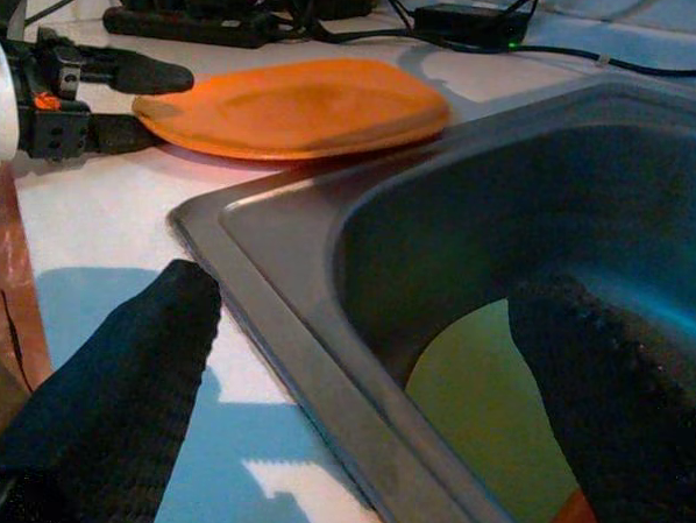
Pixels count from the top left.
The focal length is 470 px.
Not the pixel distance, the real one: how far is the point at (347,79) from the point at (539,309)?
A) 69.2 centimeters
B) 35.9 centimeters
B
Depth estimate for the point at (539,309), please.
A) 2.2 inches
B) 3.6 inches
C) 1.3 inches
B
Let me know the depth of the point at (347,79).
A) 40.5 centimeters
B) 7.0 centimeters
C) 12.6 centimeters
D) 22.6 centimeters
A
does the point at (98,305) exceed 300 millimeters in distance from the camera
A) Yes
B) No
B
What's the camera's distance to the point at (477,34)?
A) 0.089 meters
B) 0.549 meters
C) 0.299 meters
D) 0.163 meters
B
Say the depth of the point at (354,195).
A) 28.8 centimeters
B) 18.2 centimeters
A
